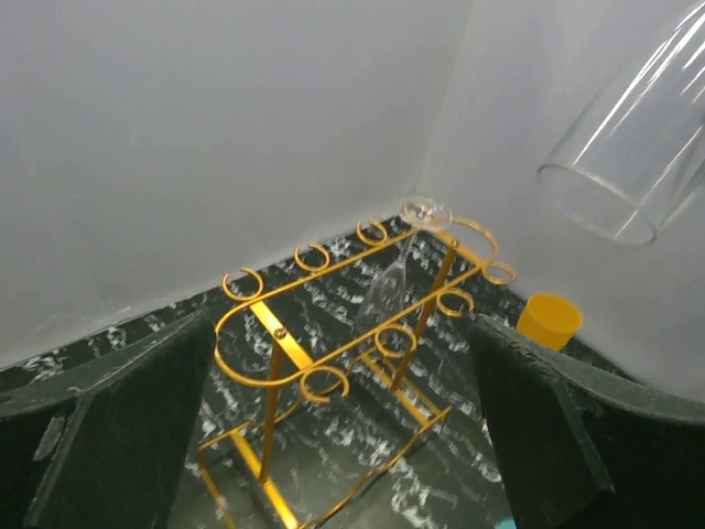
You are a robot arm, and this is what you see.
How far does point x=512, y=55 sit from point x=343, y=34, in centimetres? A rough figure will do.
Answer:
35cm
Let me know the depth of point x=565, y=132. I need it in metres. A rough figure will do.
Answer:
0.80m
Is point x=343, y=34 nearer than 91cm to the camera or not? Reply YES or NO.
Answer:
YES
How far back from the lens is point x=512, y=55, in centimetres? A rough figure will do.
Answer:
84cm
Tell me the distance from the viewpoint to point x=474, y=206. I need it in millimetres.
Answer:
1012mm
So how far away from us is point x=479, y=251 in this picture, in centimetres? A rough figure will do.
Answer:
104cm
